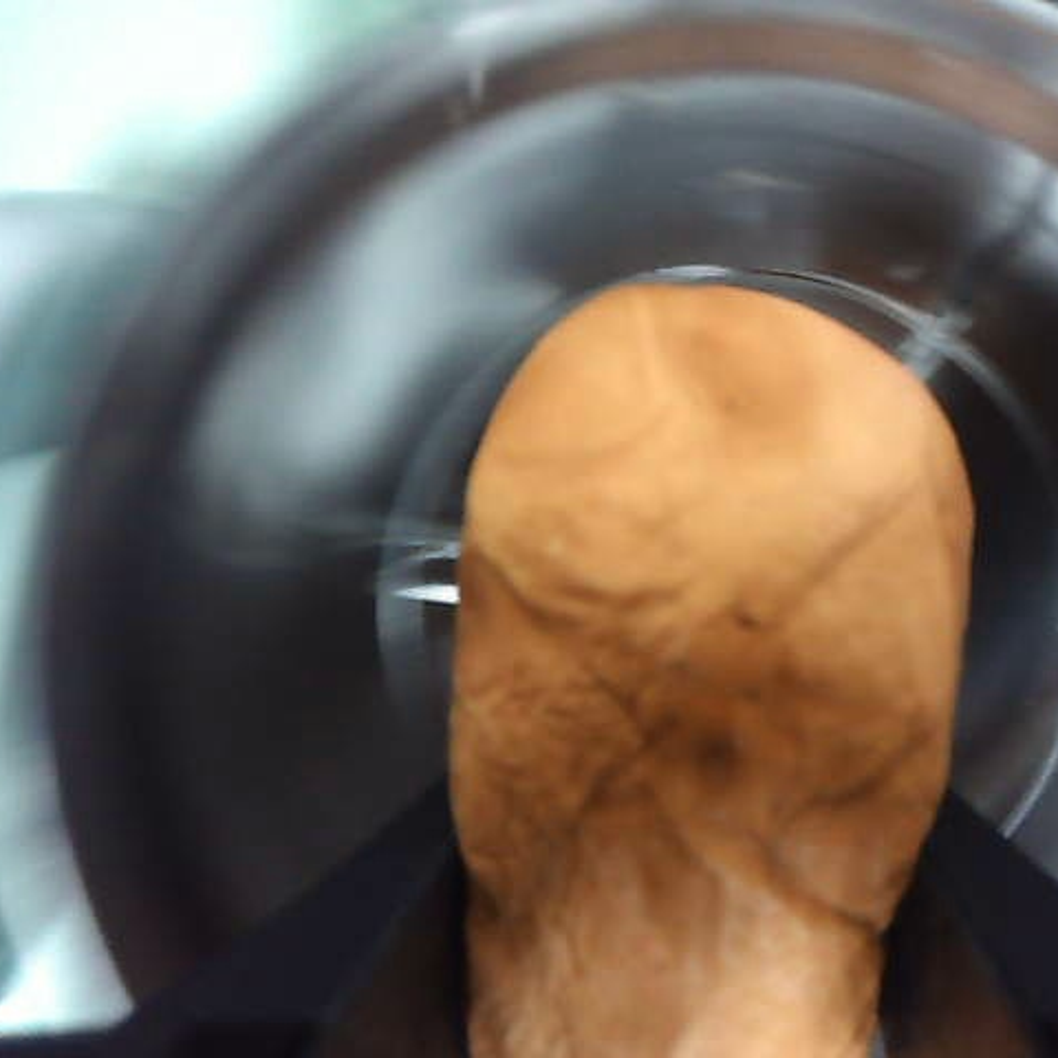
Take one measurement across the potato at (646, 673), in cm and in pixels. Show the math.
Actual size ≈ 4.4 cm
Opposite edges: (458, 664), (955, 690)
Size in pixels = sqrt((955 - 458)^2 + (690 - 664)^2) = 498 px
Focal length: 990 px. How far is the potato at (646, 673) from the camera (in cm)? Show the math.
Depth = focal length * actual size / size in pixels = 990 * 4.4 / 498 = 8.7 cm
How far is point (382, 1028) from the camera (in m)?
0.080
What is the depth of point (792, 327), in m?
0.090
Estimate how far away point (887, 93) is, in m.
0.110
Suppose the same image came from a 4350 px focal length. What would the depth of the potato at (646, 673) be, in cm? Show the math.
Depth = focal length * actual size / size in pixels = 4350 * 4.4 / 498 = 38.4 cm
